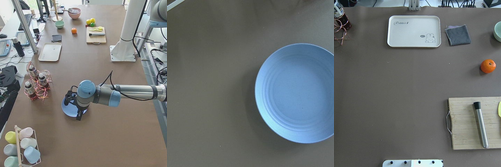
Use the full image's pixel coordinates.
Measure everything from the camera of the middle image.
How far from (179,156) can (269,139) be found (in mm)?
204

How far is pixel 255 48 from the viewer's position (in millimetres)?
400

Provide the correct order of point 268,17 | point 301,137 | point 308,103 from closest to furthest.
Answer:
point 301,137 → point 308,103 → point 268,17

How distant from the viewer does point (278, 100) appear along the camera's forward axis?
0.382 m

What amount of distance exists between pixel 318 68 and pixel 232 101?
22.2cm

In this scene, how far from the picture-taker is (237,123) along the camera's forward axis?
0.372 metres

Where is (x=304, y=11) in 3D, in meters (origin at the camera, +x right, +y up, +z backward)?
(0.139, 0.187, -0.422)

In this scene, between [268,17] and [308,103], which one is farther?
[268,17]

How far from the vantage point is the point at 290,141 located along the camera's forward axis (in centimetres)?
37.6

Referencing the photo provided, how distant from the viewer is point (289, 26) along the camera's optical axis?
1.358 feet

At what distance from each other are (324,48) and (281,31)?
117 mm

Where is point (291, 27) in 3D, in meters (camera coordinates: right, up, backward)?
(0.104, 0.143, -0.414)

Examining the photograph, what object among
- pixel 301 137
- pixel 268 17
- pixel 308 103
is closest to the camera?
pixel 301 137

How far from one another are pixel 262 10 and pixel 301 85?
212mm

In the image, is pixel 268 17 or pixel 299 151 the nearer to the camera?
pixel 299 151

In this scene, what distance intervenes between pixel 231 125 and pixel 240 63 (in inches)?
5.87

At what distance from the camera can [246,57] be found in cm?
39.5

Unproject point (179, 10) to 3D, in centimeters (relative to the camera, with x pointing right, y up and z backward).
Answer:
(-17.7, 18.1, -39.8)

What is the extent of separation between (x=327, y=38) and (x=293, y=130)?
0.810 ft

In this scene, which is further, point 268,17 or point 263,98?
point 268,17

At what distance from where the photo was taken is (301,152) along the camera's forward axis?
0.374 meters

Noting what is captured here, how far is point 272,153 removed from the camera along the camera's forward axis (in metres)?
0.369

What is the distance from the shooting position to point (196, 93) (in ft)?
1.226
